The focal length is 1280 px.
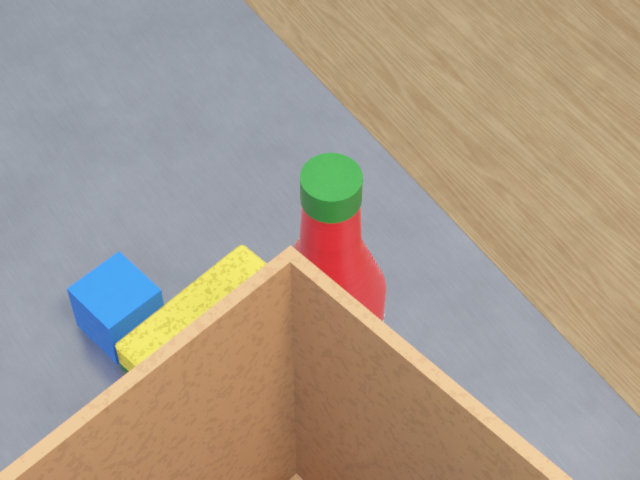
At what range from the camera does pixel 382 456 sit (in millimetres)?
650

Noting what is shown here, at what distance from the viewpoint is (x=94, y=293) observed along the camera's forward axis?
0.798 metres

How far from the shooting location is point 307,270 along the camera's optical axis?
591mm

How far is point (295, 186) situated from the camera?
90.3cm

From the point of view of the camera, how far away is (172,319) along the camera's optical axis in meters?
0.805

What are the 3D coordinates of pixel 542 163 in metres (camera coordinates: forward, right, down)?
(2.131, 0.369, -0.127)

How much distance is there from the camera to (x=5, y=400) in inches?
31.52

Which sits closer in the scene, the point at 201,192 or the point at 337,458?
the point at 337,458

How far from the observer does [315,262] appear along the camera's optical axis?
2.106 ft

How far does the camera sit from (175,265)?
2.829 ft

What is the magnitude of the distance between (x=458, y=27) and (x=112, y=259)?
5.266 ft

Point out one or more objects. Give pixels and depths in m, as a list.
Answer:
- block (113,302): 0.794 m

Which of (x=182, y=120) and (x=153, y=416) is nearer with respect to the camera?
(x=153, y=416)

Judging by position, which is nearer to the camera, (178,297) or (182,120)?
(178,297)

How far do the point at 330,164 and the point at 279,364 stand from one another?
0.362 feet

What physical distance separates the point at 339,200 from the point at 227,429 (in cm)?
13.9

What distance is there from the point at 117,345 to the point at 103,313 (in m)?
0.022

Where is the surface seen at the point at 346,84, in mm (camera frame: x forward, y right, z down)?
(2237, 46, -271)
